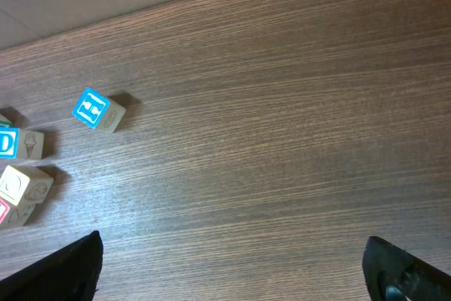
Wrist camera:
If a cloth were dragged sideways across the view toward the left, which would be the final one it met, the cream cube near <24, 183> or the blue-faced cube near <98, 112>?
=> the cream cube
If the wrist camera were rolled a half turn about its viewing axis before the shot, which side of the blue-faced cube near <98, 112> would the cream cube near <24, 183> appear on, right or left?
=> right
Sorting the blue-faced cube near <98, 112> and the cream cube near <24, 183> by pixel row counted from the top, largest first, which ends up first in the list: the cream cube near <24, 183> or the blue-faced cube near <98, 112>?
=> the cream cube
